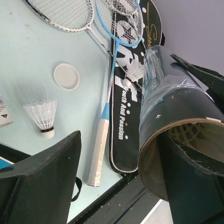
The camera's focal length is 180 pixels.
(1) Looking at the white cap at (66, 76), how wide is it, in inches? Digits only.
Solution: 2.6
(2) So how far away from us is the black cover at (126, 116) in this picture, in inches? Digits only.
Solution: 21.1
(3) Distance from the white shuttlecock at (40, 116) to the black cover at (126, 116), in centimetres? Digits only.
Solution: 25.8
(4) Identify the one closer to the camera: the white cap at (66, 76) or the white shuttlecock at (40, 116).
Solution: white shuttlecock
